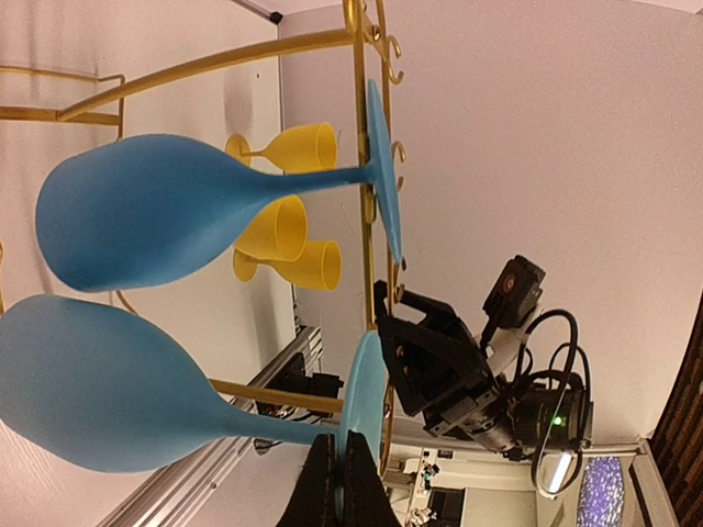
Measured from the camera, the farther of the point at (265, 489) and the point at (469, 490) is the point at (469, 490).
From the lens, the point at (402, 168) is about 0.738 meters away.
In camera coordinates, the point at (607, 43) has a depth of 0.519 meters.
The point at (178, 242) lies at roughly 0.144 meters from the camera.
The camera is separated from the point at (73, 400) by 0.103 meters.
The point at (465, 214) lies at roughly 0.723 meters from the camera.
